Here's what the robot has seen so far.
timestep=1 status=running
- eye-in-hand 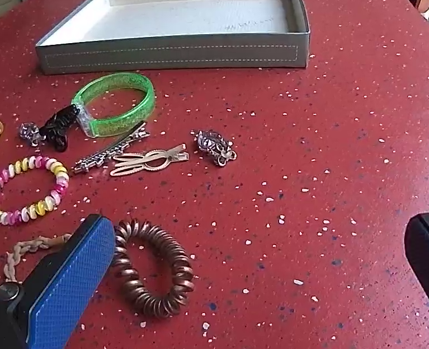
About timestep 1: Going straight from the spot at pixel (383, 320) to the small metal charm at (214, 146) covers 15.4 cm.
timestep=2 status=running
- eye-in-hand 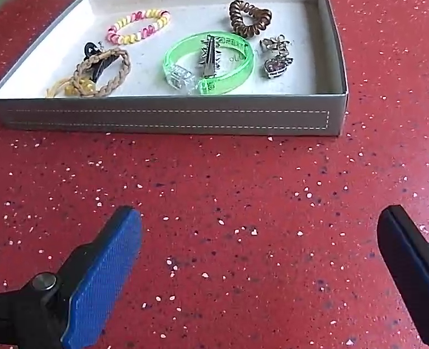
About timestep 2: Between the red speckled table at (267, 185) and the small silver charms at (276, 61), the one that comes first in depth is the red speckled table.
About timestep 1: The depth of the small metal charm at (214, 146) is 23.7 cm.
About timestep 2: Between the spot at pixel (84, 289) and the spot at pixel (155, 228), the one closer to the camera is the spot at pixel (84, 289).
